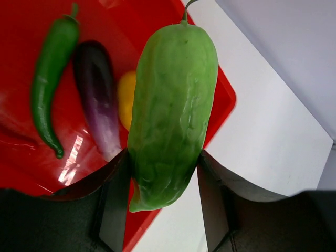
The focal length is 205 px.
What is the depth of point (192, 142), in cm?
11.6
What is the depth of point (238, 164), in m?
0.467
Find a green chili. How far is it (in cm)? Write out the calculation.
Pixel: (50, 79)
Endpoints: (44, 141), (60, 19)
Span in the image = √((60 − 44)² + (141 − 19)²) = 123 px
Physical span ≈ 13.7 cm
Distance from the camera = focal length × physical span / span in the image = 205 × 13.7 / 123 = 22.8 cm
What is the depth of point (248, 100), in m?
0.454
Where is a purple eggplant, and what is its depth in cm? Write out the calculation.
Pixel: (96, 94)
Endpoints: (82, 105), (117, 97)
Span in the image = √((117 − 82)² + (105 − 97)²) = 36 px
Physical span ≈ 4.1 cm
Distance from the camera = focal length × physical span / span in the image = 205 × 4.1 / 36 = 23.3 cm
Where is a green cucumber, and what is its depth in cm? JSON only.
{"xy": [173, 105], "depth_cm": 10.6}
